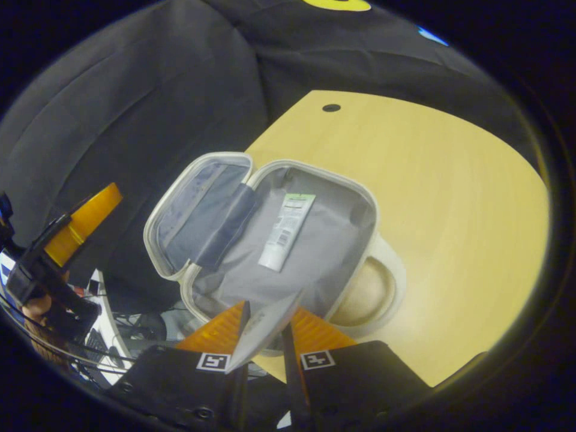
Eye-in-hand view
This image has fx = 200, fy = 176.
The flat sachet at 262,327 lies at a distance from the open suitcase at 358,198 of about 21.1 cm.
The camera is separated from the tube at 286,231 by 29.0 cm.
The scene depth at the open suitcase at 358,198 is 24.4 cm.
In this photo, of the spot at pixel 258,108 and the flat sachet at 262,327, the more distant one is the spot at pixel 258,108.
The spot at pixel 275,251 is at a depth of 27.4 cm.
